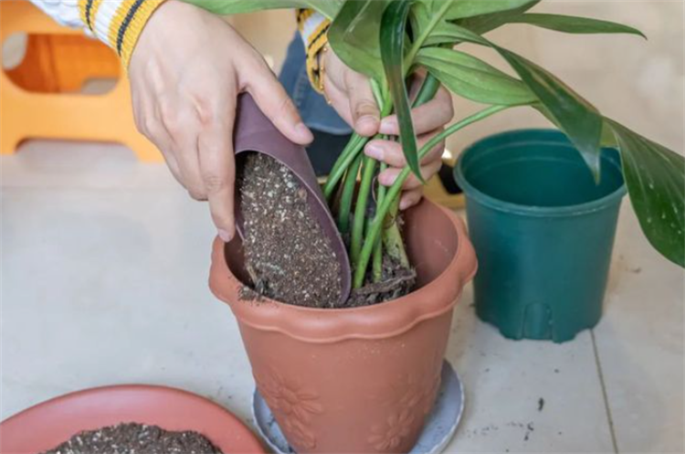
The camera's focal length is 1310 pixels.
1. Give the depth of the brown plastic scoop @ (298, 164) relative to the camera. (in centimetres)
98.8
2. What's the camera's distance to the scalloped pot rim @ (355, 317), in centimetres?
96.8
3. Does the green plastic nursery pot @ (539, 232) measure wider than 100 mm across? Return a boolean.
True
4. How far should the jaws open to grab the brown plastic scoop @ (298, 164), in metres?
0.066
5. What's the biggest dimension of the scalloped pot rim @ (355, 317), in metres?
0.179
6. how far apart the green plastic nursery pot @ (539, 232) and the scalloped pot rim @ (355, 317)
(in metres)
0.273
